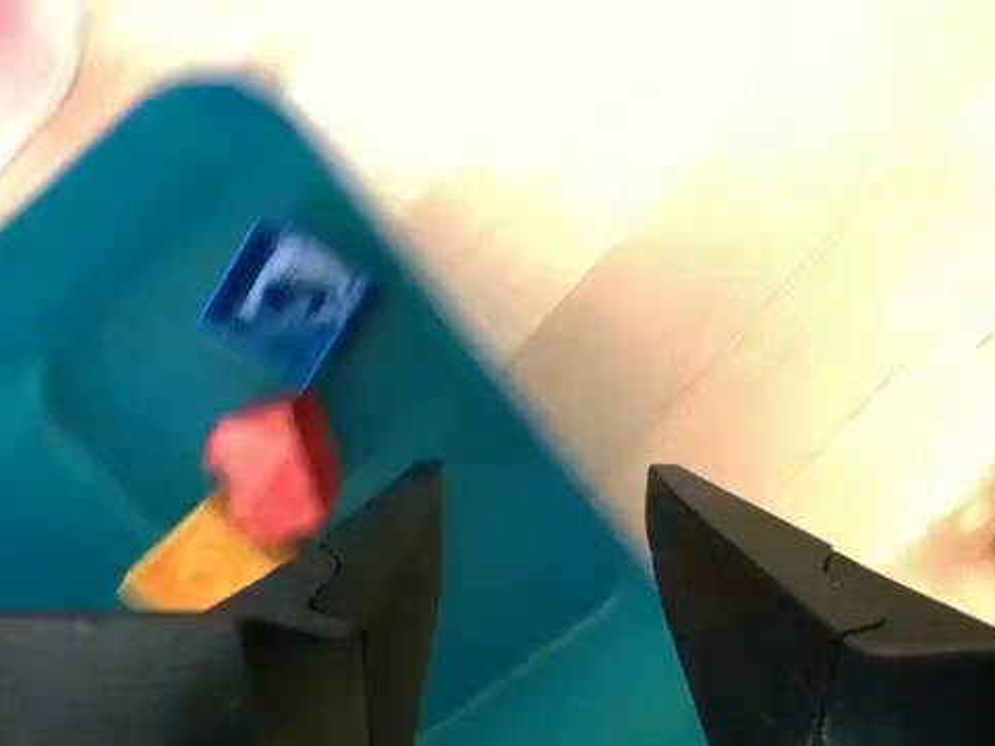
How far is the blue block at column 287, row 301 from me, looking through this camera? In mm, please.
Roughly 171 millimeters.
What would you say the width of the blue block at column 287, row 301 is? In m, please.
Roughly 0.032 meters.
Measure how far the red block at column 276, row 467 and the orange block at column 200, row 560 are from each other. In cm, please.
Roughly 3.9 centimeters.
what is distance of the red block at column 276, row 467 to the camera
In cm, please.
Roughly 16.7 centimeters.
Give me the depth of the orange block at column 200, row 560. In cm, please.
Roughly 18.0 centimeters.
